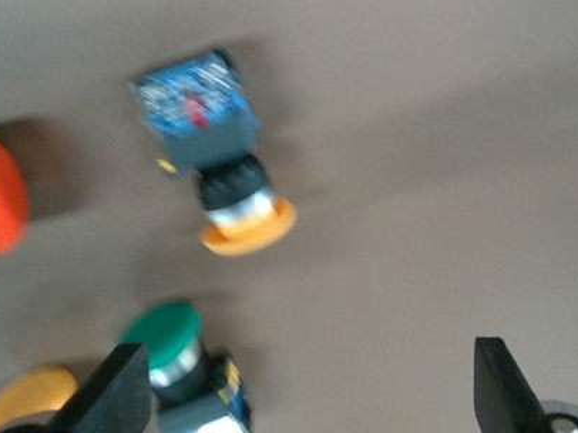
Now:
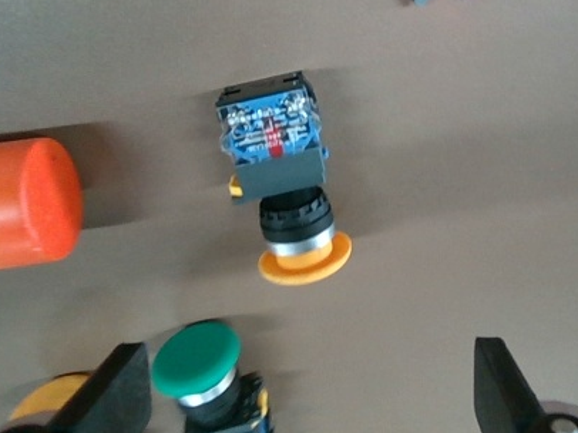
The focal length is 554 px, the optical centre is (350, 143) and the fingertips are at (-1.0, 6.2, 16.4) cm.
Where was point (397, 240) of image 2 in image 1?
[343, 202]
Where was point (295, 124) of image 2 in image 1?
[217, 95]
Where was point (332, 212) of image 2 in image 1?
[268, 177]
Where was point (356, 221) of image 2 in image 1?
[298, 186]
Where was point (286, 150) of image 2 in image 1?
[212, 122]
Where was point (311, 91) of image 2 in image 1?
[229, 61]
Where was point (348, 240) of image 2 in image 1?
[291, 205]
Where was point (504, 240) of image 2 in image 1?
[452, 194]
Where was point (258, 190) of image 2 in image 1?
[190, 163]
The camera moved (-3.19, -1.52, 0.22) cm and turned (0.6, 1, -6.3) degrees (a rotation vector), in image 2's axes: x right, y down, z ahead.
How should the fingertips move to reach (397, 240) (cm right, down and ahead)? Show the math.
In image 1: (343, 202)
Lens distortion: small
Without the rotation = (343, 202) rotated by (-0.6, -1, 6.3) degrees = (327, 206)
Shift in x = 327 - 397 = -70 px
Pixels from centre = 327 - 350 = -23 px
Depth = (focal length · move right - pixels from centre · move ahead) / shift = (554 · (-3.19) - (-23) · 0.22) / (-70) = (-1767.26 - (-5.06)) / (-70) = -1762.2 / (-70) = 25.2 cm
Right of the camera = (x - centre x) · depth / focal length = (397 - 350) · 25.2 / 554 = 2.1 cm
Down from the camera = (y - centre y) · depth / focal length = (240 - 143) · 25.2 / 554 = 4.4 cm
Offset = (right, down, depth) - fingertips = (2.1, 4.4, 25.2) - (-1.0, 6.2, 16.4) = (3.1, -1.8, 8.8) cm
If I closed now, would that point be between the fingertips? no
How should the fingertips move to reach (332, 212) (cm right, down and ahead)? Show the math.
In image 1: (268, 177)
Lens distortion: small
Without the rotation = (268, 177) rotated by (-0.6, -1, 6.3) degrees = (254, 173)
Shift in x = 254 - 332 = -78 px
Pixels from centre = 254 - 350 = -96 px
Depth = (focal length · move right - pixels from centre · move ahead) / shift = (554 · (-3.19) - (-96) · 0.22) / (-78) = (-1767.26 - (-21.12)) / (-78) = -1746.14 / (-78) = 22.4 cm
Right of the camera = (x - centre x) · depth / focal length = (332 - 350) · 22.4 / 554 = -0.7 cm
Down from the camera = (y - centre y) · depth / focal length = (212 - 143) · 22.4 / 554 = 2.8 cm
Offset = (right, down, depth) - fingertips = (-0.7, 2.8, 22.4) - (-1.0, 6.2, 16.4) = (0.3, -3.4, 6.0) cm
If I closed now, would that point be between the fingertips? no
